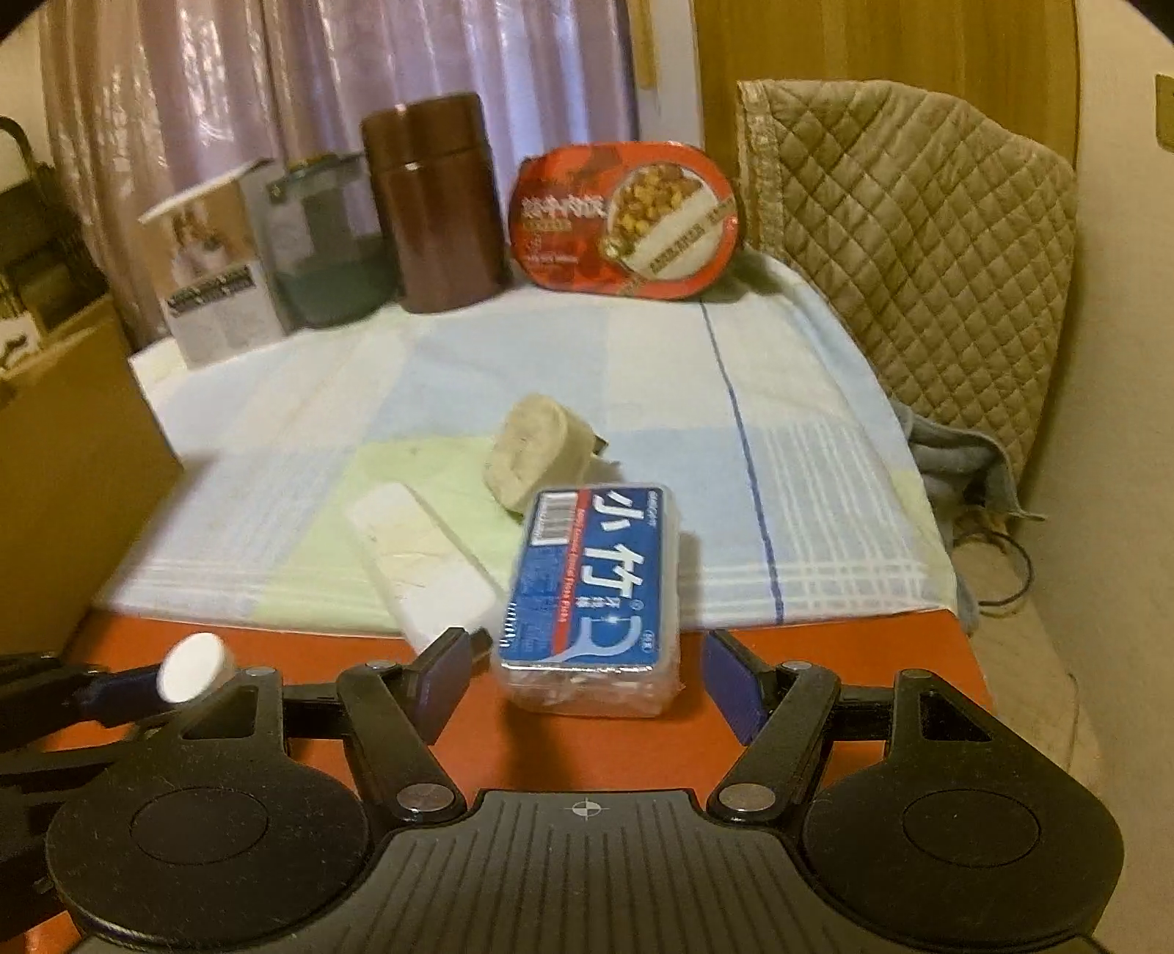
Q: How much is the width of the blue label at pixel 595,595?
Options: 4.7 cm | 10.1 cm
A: 4.7 cm
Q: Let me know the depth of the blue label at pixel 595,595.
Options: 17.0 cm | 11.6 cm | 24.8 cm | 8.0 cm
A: 17.0 cm
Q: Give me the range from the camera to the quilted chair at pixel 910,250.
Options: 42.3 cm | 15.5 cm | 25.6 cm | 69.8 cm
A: 42.3 cm
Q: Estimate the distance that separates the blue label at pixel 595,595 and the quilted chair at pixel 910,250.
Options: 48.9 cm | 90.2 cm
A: 48.9 cm
